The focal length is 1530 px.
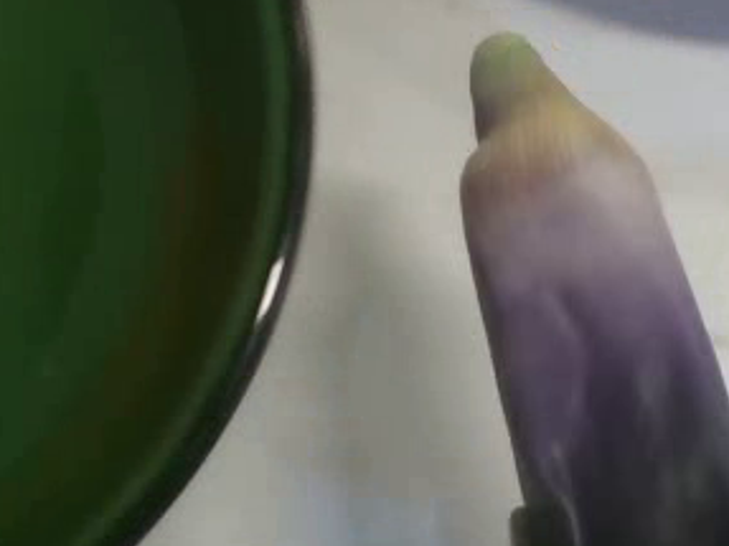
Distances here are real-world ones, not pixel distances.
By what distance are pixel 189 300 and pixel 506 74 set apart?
0.08 meters

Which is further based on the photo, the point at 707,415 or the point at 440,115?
the point at 440,115

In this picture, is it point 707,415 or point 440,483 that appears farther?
point 440,483

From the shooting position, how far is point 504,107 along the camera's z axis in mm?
210

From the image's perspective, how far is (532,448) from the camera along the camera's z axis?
182 millimetres

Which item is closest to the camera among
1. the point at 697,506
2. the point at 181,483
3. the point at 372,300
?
the point at 697,506

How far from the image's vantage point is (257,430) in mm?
276

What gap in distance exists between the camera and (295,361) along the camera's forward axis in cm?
28.0

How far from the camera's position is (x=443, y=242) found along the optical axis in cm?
28.7

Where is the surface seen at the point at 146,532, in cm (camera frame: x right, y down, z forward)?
(-3.6, 4.3, 25.3)

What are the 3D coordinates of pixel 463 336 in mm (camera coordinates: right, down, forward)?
(18, 12, 283)

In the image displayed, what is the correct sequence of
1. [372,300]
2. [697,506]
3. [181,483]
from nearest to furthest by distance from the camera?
[697,506], [181,483], [372,300]

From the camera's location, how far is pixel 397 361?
28.0cm

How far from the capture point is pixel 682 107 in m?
0.30

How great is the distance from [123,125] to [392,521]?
87mm

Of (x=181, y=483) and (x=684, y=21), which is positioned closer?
(x=181, y=483)

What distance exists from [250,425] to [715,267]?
9.2 centimetres

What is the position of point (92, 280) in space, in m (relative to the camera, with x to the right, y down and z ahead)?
(-0.048, 0.001, 0.274)

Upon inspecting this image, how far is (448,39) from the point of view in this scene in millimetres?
297

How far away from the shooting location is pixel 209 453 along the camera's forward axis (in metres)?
0.28

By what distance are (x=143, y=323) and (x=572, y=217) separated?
10.2 cm

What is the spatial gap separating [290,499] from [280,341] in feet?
0.10

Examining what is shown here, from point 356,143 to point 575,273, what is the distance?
110mm
